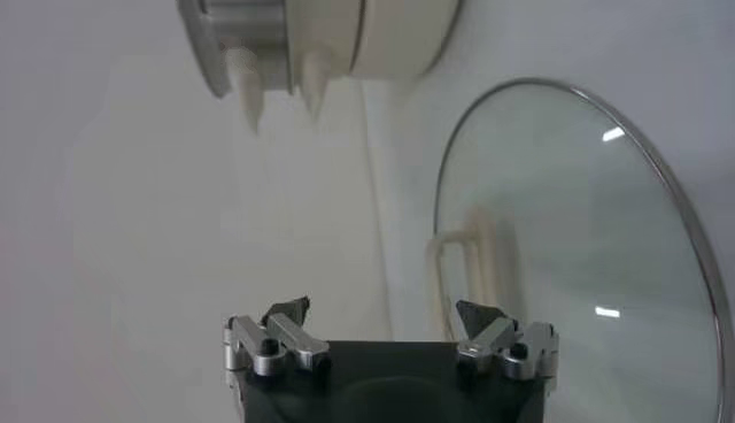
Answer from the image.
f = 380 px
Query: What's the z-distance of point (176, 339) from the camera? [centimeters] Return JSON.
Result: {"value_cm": 63.6}
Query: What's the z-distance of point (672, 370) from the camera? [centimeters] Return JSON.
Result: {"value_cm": 18.8}
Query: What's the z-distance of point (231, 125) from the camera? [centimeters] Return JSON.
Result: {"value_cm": 66.4}
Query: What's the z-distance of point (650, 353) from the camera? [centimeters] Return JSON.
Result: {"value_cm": 19.8}
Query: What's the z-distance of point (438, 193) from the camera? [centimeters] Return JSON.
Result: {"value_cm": 42.9}
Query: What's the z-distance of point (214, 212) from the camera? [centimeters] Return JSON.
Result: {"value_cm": 65.4}
